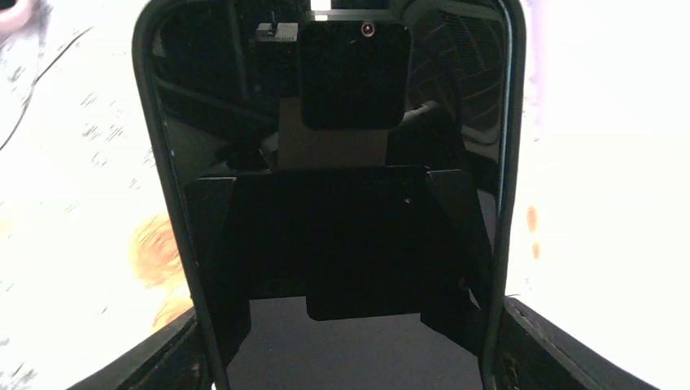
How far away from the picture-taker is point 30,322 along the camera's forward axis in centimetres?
14.5

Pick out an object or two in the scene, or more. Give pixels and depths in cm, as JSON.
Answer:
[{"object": "black-rimmed case", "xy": [342, 244], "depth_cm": 9.0}]

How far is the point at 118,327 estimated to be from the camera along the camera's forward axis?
6.44 inches

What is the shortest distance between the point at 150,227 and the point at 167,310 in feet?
0.143

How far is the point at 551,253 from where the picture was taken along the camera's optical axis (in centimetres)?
44.5

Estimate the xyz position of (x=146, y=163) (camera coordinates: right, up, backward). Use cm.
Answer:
(-10.1, 1.7, -17.5)

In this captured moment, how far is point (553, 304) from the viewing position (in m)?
0.442

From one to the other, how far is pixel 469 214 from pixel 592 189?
1.389 ft

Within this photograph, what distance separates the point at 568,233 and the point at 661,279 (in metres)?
0.096

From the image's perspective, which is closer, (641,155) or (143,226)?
(143,226)

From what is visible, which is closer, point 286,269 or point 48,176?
point 286,269

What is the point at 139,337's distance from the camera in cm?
16.8

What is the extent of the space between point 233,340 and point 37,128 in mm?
140

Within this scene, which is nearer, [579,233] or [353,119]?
[353,119]

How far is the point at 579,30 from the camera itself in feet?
1.387

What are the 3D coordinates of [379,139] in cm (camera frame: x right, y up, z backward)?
(0.8, 1.3, -8.0)

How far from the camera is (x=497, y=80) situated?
6.8cm

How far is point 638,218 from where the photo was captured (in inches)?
14.81
